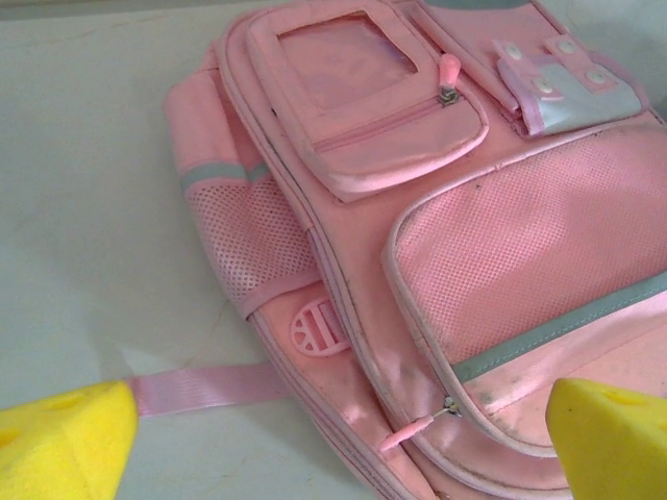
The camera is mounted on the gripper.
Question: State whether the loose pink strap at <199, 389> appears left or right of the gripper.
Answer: Easy: left.

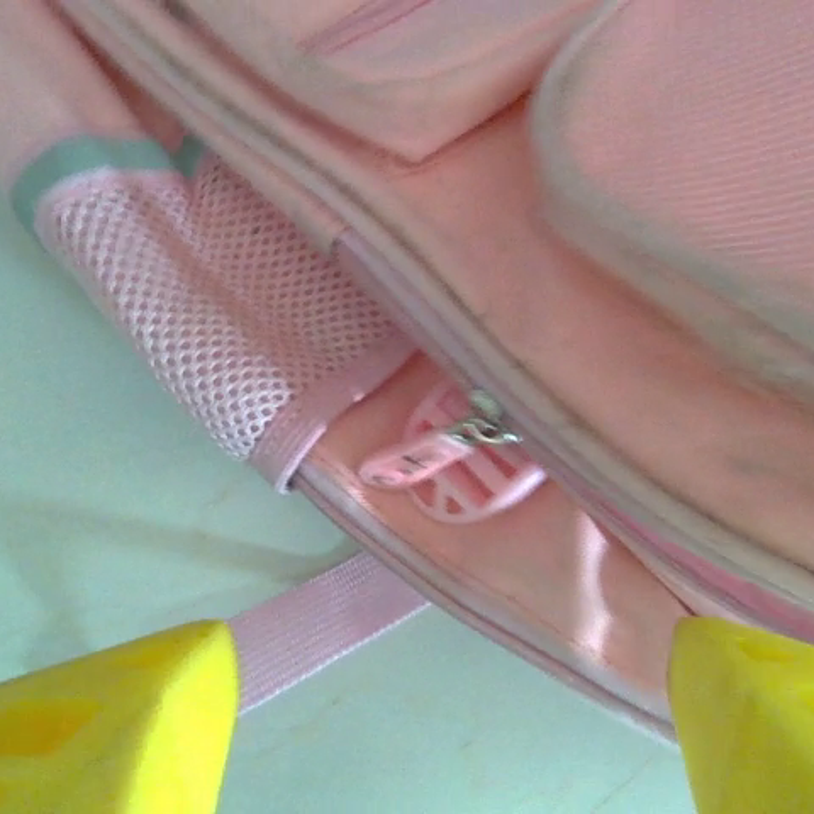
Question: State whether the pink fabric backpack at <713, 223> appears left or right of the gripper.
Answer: Easy: right.

